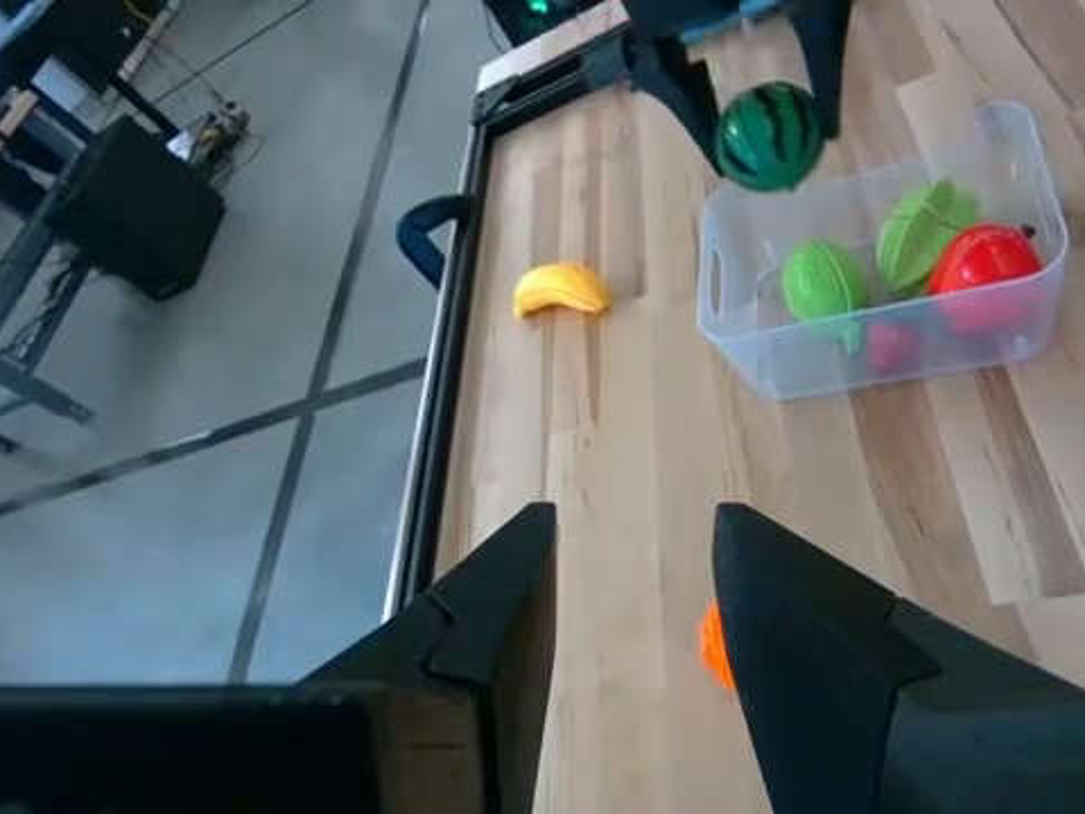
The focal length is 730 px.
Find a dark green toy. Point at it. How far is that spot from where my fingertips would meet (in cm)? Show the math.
Where the fingertips would meet: pixel (649, 540), depth ≈ 11.0 cm
Dark green toy: pixel (769, 134), depth ≈ 40.0 cm
Forward = object depth − fingertip depth = 40.0 − 11.0 = 29.0 cm
Right of the fingertips ≈ 9.3 cm
Down from the fingertips ≈ -17.1 cm
Total distance = √(forward² + right² + down²) = √(29.0² + 9.3² + (-17.1)²) = 34.9 cm
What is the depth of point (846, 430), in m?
0.455
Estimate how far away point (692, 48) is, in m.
0.760
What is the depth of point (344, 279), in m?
2.630
